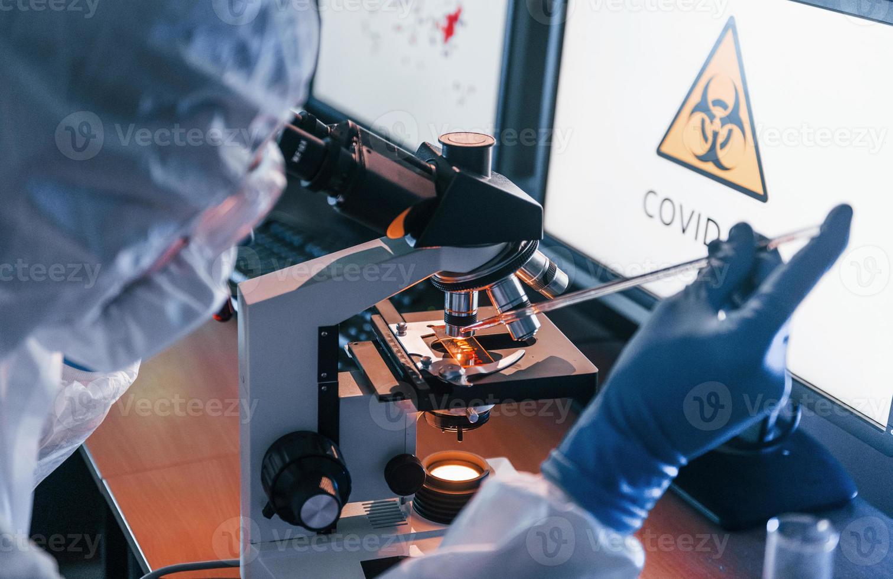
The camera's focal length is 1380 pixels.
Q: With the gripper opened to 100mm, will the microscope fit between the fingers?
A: no
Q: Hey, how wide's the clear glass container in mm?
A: about 39mm
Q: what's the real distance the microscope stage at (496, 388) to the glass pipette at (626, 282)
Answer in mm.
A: about 106mm
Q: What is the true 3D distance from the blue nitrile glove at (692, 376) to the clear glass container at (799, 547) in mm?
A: about 108mm
